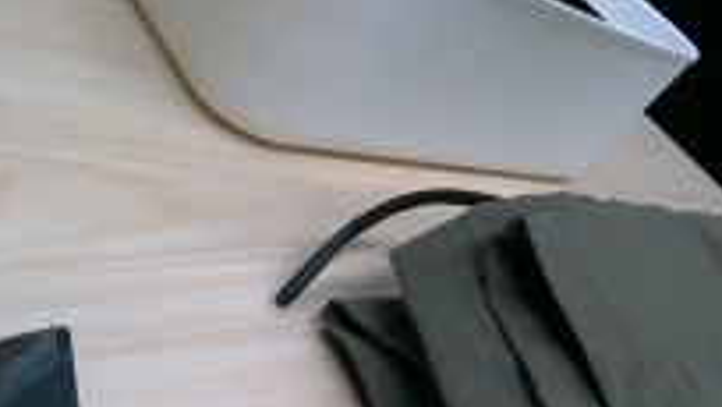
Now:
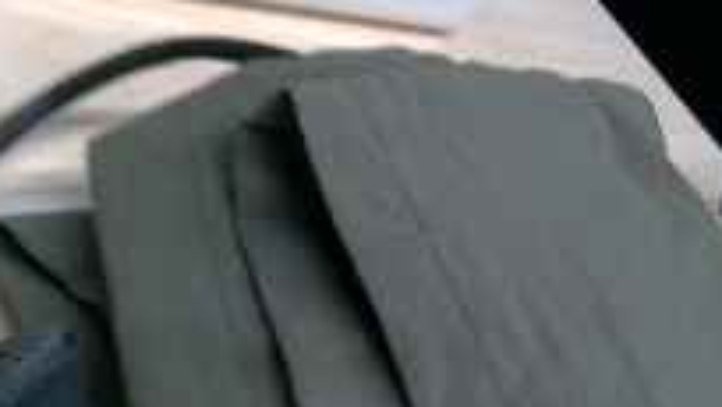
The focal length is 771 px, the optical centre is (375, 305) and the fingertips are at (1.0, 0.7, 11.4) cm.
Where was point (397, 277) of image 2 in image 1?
[591, 326]
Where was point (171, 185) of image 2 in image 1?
[446, 276]
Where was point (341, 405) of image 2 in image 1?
[565, 401]
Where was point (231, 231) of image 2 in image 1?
[485, 303]
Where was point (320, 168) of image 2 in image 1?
[542, 261]
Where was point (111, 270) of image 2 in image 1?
[419, 325]
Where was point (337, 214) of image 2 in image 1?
[554, 288]
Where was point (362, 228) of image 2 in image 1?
[569, 297]
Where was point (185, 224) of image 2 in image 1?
[458, 299]
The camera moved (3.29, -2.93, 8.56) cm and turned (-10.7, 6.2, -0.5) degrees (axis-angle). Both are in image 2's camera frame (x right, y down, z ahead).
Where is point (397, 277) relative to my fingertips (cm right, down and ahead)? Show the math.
In image 1: (591, 326)
Lens distortion: small
Without the rotation = (591, 326) rotated by (10.7, -6.2, 0.5) degrees = (506, 184)
Disparity in x = 506 - 397 = 109 px
Pixels from centre = 506 - 375 = 131 px
Depth = (focal length × move right - pixels from centre × move ahead) / disparity = (771 × 3.29 - 131 × 8.56) / 109 = (2536.59 - 1121.36) / 109 = 1415.23 / 109 = 13.0 cm
Right of the camera = (x - centre x) × depth / focal length = (397 - 375) × 13.0 / 771 = 0.4 cm
Down from the camera = (y - centre y) × depth / focal length = (277 - 305) × 13.0 / 771 = -0.5 cm
Offset = (right, down, depth) - fingertips = (0.4, -0.5, 13.0) - (1.0, 0.7, 11.4) = (-0.6, -1.2, 1.6) cm
Would the fingertips close on that exact spot? no
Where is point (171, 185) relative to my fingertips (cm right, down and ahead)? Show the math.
In image 1: (446, 276)
Lens distortion: small
Without the rotation = (446, 276) rotated by (10.7, -6.2, 0.5) degrees = (364, 130)
Disparity in x = 364 - 171 = 193 px
Pixels from centre = 364 - 375 = -11 px
Depth = (focal length × move right - pixels from centre × move ahead) / disparity = (771 × 3.29 - (-11) × 8.56) / 193 = (2536.59 - (-94.16)) / 193 = 2630.75 / 193 = 13.6 cm
Right of the camera = (x - centre x) × depth / focal length = (171 - 375) × 13.6 / 771 = -3.6 cm
Down from the camera = (y - centre y) × depth / focal length = (185 - 305) × 13.6 / 771 = -2.1 cm
Offset = (right, down, depth) - fingertips = (-3.6, -2.1, 13.6) - (1.0, 0.7, 11.4) = (-4.6, -2.8, 2.2) cm
Would the fingertips close on that exact spot? no
